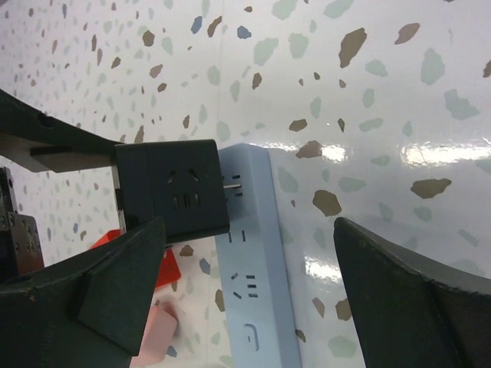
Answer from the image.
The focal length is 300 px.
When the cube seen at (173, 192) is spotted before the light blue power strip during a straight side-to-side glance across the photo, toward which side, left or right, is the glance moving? right
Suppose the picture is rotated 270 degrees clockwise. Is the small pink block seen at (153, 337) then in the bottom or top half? bottom
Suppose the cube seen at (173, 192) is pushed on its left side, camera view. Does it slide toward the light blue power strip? yes
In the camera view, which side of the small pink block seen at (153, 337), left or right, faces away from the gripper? left
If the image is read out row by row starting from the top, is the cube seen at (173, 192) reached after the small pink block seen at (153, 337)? no
